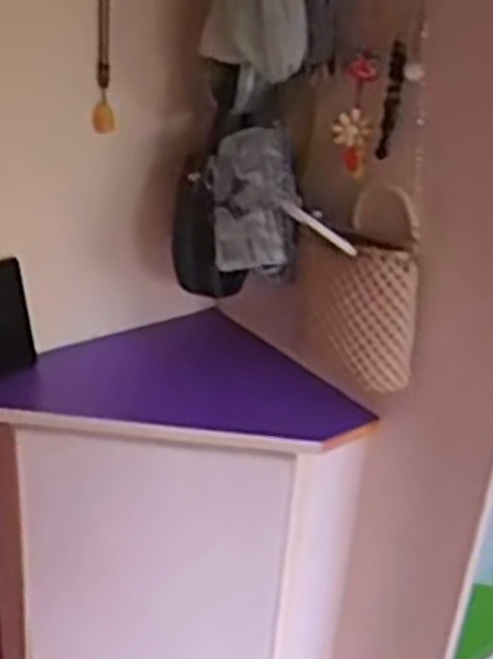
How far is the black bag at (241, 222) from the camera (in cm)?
123.2
